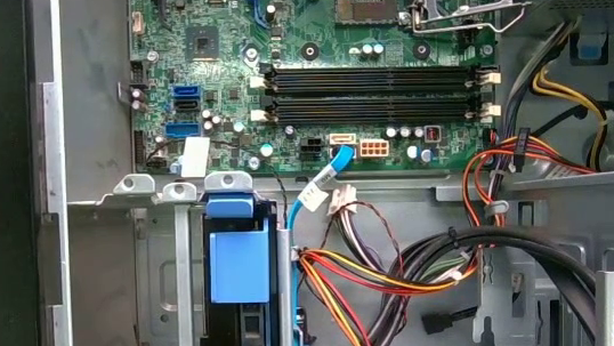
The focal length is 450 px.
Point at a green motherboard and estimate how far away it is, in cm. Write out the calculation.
Position in the image: (282, 54)
Edges: (131, 59), (493, 59)
Apparent span = 493 - 131 = 362 px
Physical span ≈ 24.4 cm
Depth = focal length × physical span / apparent span = 450 × 24.4 / 362 = 30.3 cm
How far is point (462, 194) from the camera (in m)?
0.311
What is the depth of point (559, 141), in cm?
31.6
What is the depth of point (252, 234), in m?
0.166
